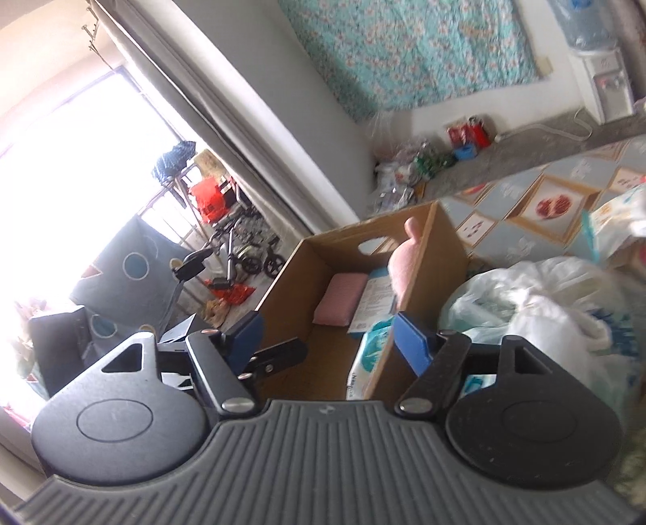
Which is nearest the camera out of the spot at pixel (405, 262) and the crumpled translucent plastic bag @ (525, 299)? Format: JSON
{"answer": "crumpled translucent plastic bag @ (525, 299)"}
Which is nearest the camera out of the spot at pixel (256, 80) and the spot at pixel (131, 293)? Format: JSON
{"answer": "spot at pixel (256, 80)"}
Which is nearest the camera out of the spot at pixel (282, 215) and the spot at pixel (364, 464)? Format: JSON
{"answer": "spot at pixel (364, 464)"}
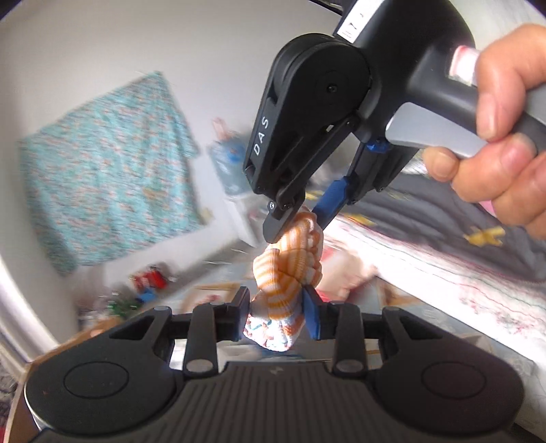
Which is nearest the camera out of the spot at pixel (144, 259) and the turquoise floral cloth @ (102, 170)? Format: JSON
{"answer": "turquoise floral cloth @ (102, 170)"}
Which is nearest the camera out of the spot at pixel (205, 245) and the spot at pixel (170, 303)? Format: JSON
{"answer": "spot at pixel (170, 303)"}
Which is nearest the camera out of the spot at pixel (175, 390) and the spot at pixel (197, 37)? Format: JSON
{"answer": "spot at pixel (175, 390)"}
